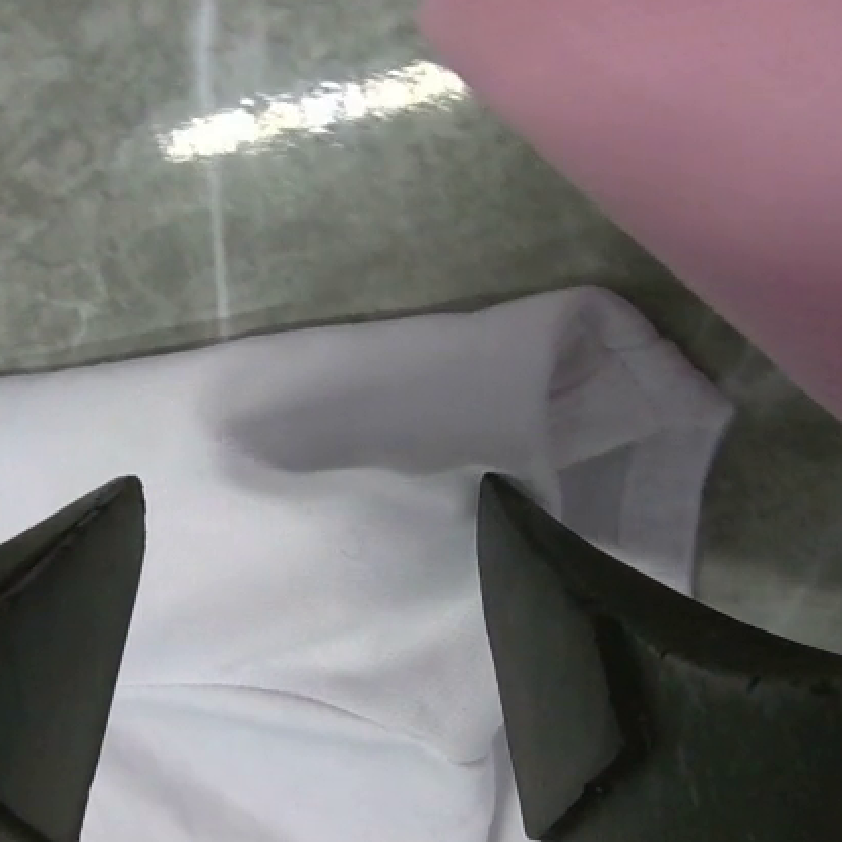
Fingertips: closer than 4.6 cm to the white cloth near x=304, y=731? no
